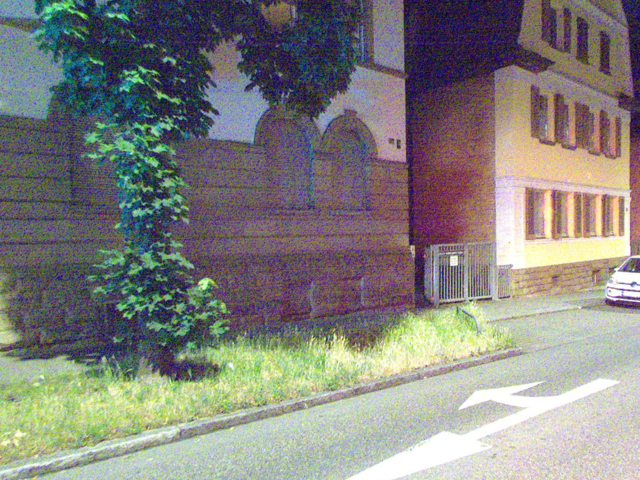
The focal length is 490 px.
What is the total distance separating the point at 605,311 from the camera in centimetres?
1226

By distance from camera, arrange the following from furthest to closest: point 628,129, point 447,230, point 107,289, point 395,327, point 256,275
1. point 628,129
2. point 447,230
3. point 256,275
4. point 395,327
5. point 107,289

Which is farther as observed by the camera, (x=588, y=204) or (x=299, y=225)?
(x=588, y=204)

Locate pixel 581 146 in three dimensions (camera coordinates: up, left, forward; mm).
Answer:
(3163, -9236, 17210)

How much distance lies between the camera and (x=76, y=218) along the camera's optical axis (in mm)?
7043

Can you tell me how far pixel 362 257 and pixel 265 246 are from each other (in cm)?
239

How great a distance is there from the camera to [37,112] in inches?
267

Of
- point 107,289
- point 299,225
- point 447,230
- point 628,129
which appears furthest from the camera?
point 628,129

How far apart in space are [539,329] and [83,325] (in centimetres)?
799

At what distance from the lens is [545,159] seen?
15599 millimetres

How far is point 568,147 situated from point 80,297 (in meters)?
15.7

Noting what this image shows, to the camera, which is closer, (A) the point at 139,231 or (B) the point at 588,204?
(A) the point at 139,231

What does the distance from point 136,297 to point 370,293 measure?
21.2ft

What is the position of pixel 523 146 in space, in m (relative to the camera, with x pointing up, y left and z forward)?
(2.71, -6.13, 14.74)

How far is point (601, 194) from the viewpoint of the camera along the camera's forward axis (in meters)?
18.6

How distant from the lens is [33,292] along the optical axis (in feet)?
21.7

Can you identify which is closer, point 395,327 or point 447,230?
point 395,327

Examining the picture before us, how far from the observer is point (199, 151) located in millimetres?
8159

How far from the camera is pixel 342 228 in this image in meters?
10.2

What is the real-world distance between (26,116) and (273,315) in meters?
4.83

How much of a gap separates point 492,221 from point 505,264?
1.40 metres

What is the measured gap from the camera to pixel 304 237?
31.4 ft

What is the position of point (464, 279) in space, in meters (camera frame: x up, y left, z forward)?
(-1.01, -3.85, 12.96)
